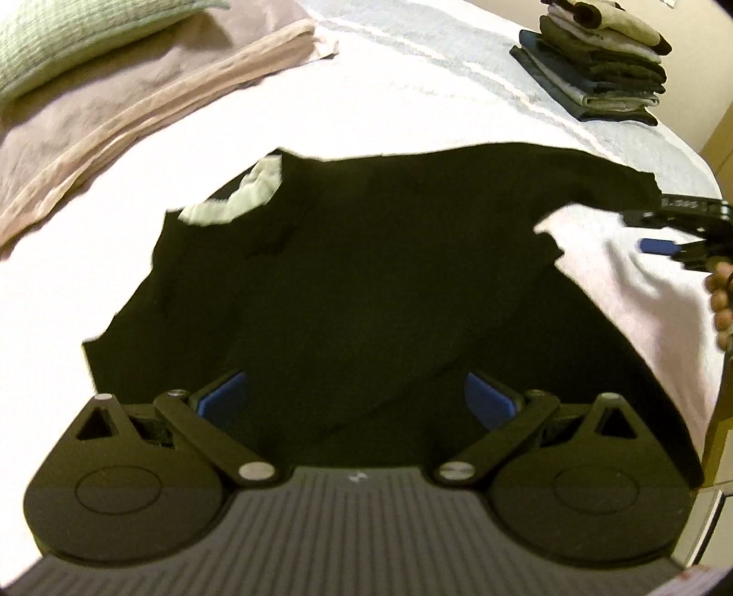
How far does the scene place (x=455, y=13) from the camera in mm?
686

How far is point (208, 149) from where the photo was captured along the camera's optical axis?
35.7 centimetres

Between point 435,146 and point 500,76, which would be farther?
point 500,76

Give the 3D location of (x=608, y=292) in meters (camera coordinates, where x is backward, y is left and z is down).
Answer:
(-0.283, -0.254, -0.005)

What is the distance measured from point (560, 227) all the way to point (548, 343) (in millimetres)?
150

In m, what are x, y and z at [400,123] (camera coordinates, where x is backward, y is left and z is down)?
(-0.390, -0.050, -0.219)

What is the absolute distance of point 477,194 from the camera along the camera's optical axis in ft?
1.04

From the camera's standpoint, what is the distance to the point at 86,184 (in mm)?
336

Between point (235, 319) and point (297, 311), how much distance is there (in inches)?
1.91

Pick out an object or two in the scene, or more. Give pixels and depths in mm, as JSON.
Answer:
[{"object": "bed", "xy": [412, 115], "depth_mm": 403}]

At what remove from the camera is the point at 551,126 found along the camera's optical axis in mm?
429

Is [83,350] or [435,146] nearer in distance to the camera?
[83,350]

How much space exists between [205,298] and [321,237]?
0.359 ft

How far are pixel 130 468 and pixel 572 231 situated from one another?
400 millimetres

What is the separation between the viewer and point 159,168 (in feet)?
1.12

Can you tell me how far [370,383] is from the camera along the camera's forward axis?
22.7 cm

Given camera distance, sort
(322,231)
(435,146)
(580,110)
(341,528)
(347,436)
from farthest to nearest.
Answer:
(580,110)
(435,146)
(322,231)
(347,436)
(341,528)

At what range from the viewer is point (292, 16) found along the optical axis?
1.400 feet
